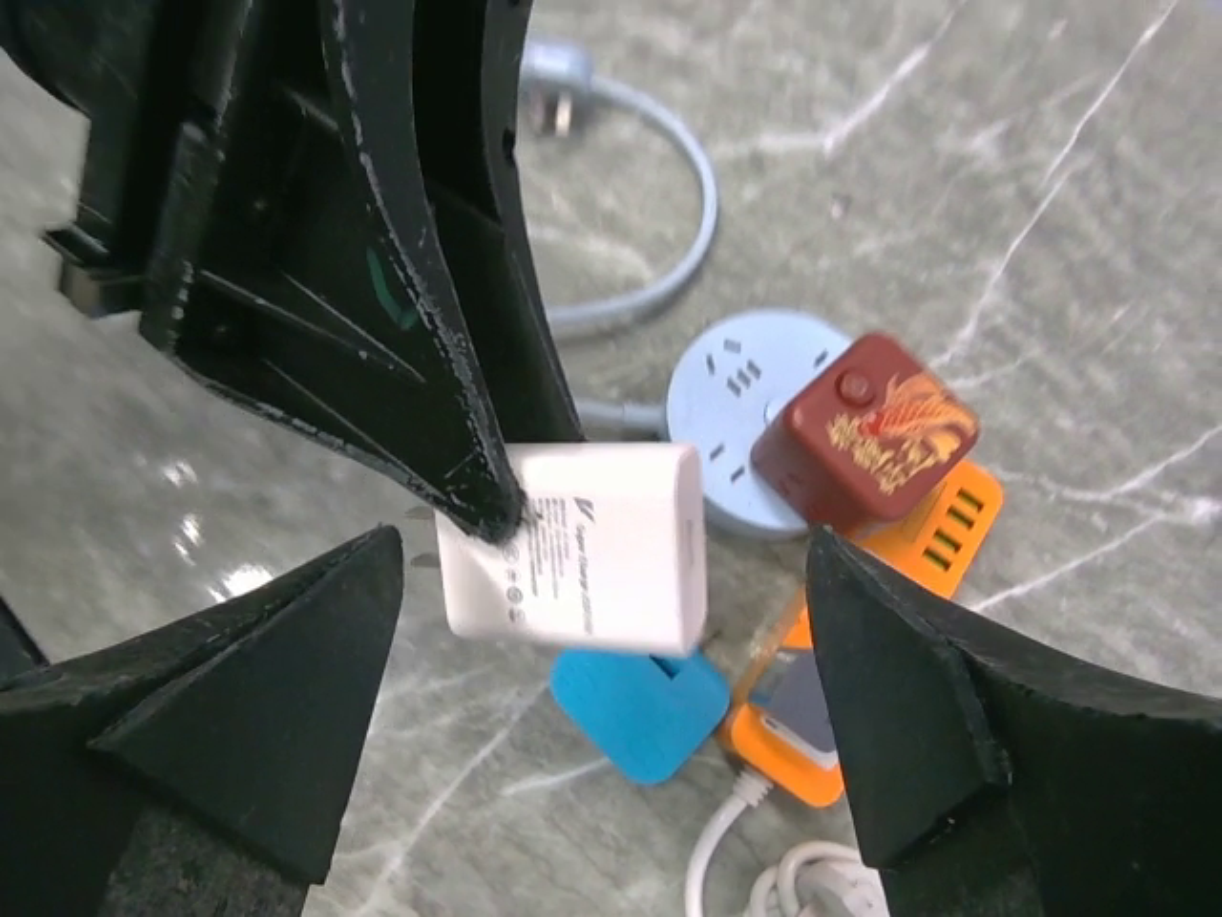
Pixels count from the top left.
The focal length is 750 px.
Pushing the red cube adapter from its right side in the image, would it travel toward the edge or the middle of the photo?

the middle

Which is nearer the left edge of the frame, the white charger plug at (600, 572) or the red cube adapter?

the white charger plug

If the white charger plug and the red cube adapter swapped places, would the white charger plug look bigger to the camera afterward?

no

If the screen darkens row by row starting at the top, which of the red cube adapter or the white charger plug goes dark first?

the red cube adapter

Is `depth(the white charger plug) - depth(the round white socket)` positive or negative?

negative

